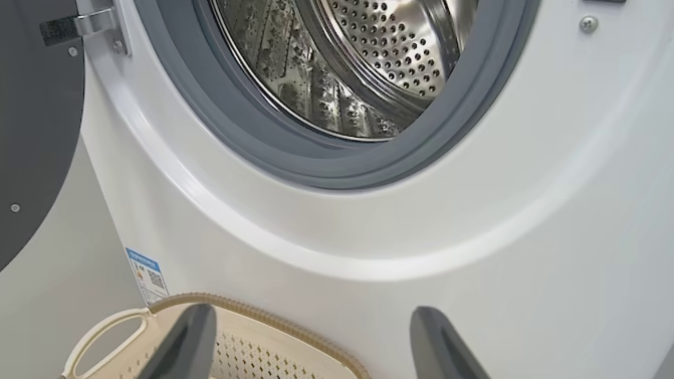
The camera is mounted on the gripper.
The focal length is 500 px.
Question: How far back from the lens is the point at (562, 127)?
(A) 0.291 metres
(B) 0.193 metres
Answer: A

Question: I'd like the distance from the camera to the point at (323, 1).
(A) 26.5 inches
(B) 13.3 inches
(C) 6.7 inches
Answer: A

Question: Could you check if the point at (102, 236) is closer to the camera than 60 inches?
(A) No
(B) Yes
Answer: B

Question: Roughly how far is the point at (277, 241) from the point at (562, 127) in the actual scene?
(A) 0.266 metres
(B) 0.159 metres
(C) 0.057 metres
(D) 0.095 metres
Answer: A

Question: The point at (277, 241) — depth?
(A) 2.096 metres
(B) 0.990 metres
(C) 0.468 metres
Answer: C

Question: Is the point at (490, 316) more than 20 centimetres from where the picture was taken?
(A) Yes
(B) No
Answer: A

